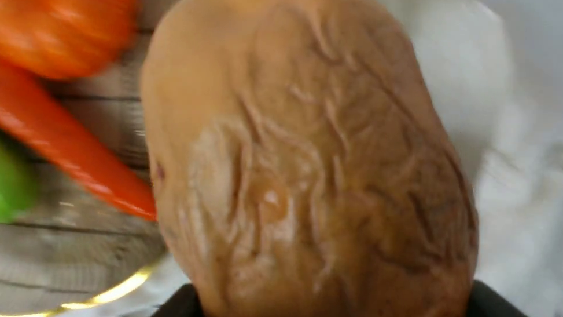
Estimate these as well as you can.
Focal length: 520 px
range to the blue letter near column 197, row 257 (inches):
Not in frame
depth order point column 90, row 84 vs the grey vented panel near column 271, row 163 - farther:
Grey vented panel not visible
